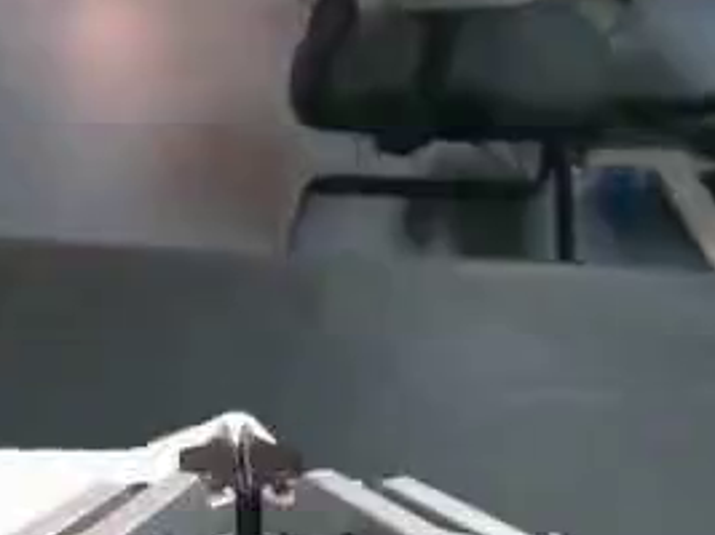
Prompt: Which is farther out, the spot at (660,121) or the spot at (194,54)?
Response: The spot at (194,54), it's more distant.

Prompt: Depth estimate for the spot at (670,399), please.
Response: 1.3 ft or so.

Prompt: Which is nearer in depth, the spot at (253,209) or the spot at (357,410)?
Response: Going with the spot at (357,410).

